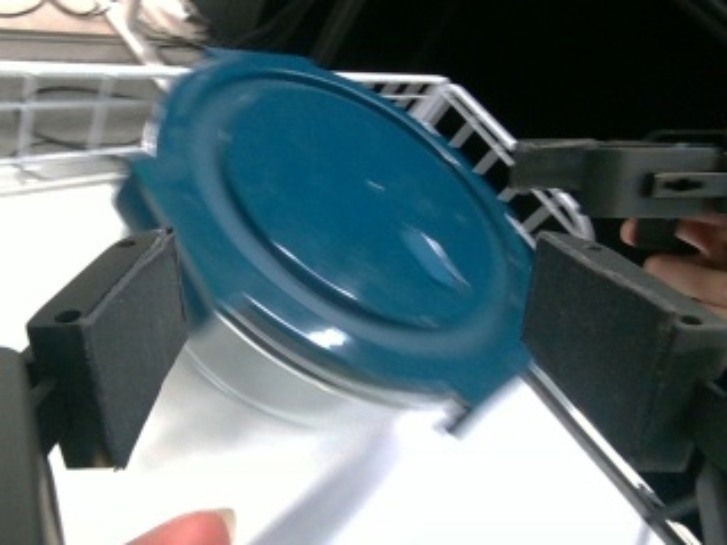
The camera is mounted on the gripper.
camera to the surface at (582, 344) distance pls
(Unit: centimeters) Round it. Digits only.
10
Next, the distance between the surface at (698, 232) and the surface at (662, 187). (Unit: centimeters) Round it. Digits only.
10
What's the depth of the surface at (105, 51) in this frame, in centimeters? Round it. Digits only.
156
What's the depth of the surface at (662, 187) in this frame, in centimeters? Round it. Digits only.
18
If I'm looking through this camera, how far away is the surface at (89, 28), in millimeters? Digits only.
1575
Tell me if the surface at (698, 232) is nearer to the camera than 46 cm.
Yes.
